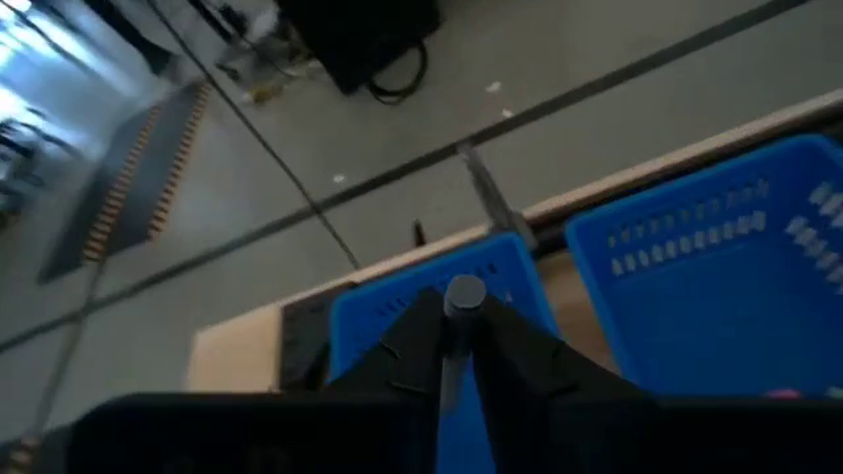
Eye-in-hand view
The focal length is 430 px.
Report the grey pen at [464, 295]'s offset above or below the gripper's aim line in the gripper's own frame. Up 1.4cm.
